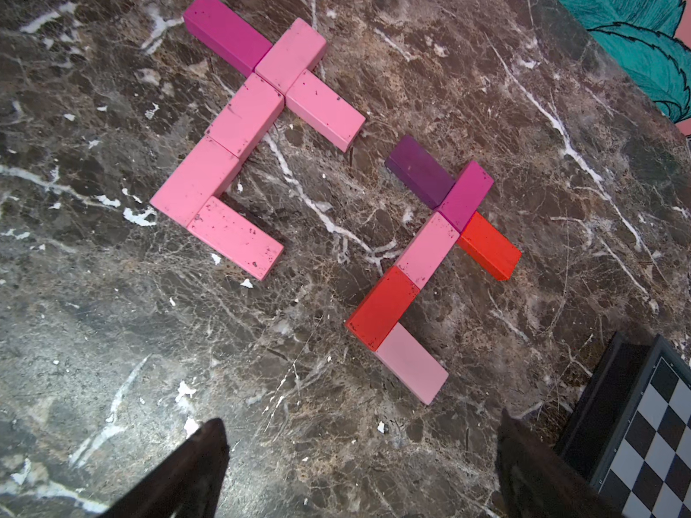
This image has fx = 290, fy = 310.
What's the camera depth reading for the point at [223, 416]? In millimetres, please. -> 210 millimetres
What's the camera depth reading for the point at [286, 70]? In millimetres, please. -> 238 millimetres
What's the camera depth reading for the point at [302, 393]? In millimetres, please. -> 223 millimetres
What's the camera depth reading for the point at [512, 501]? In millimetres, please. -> 79 millimetres
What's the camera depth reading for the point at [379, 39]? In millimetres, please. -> 278 millimetres
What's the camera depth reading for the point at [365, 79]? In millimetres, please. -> 270 millimetres
